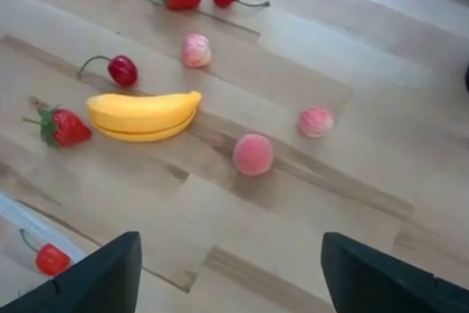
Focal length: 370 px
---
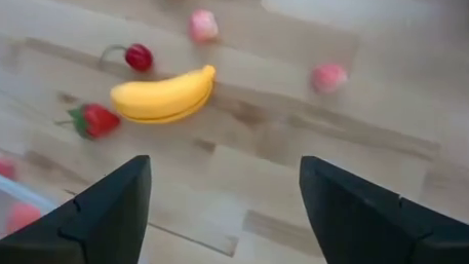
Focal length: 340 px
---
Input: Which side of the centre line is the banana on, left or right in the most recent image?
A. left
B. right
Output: A.
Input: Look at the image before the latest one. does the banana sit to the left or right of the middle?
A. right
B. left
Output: B.
